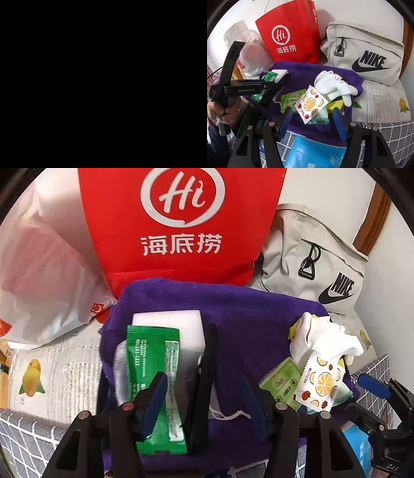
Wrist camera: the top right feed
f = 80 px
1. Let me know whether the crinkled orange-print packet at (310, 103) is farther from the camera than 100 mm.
yep
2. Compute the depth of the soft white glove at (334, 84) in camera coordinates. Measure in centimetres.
14.1 cm
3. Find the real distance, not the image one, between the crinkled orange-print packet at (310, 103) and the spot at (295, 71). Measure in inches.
7.2 in
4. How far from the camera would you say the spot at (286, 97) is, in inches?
8.0 in
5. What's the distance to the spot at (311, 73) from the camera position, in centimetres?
27.7 cm
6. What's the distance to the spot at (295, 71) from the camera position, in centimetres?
30.4 cm
